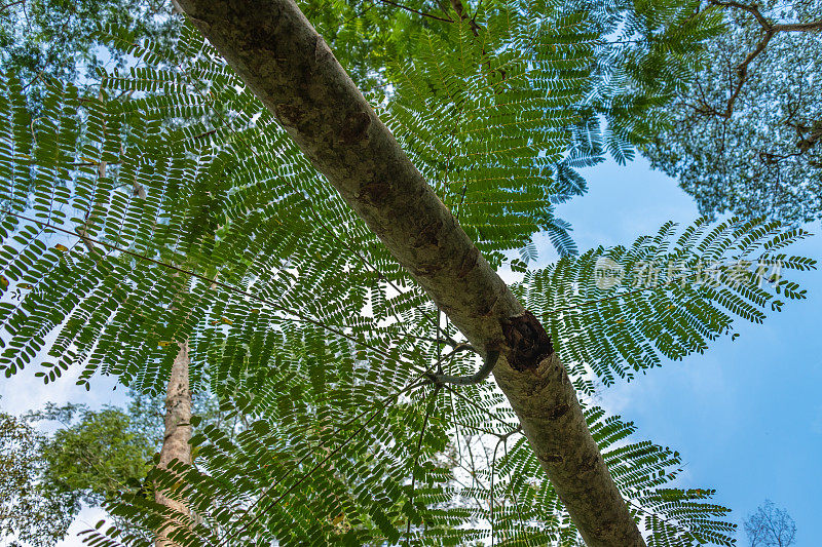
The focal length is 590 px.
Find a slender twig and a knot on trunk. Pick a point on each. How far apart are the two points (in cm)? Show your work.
Slender twig: pixel (417, 457), depth ≈ 99.8 cm
Knot on trunk: pixel (526, 342), depth ≈ 81.7 cm
Difference across the image ≈ 26.2 cm
Depth difference = 99.8 - 81.7 = 18.1 cm
Straight-line distance = √(difference across the image² + depth difference²) = √(26.2² + 18.1²) = 31.8 cm
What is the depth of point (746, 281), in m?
0.969
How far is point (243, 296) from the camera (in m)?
0.950
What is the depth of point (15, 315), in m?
0.786
